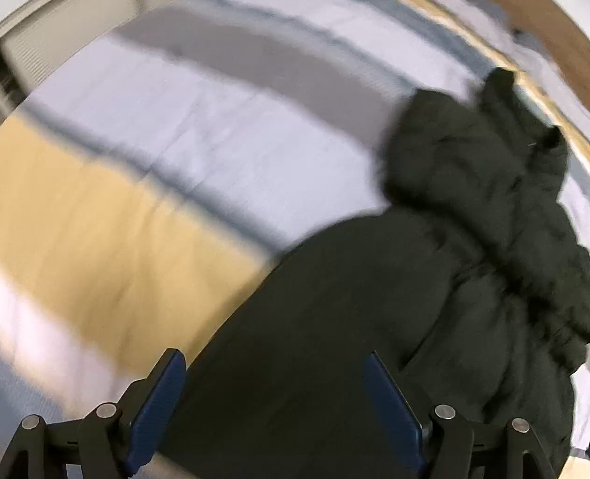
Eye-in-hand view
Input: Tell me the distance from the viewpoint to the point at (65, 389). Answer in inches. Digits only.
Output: 6.6
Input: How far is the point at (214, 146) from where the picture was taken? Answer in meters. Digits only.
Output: 0.290
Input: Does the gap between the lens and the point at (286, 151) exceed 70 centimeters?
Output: no
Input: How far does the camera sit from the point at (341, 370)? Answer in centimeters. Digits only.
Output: 19.0
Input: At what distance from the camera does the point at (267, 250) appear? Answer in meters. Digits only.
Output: 0.261
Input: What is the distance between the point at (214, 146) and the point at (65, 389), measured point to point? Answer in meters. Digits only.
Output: 0.281
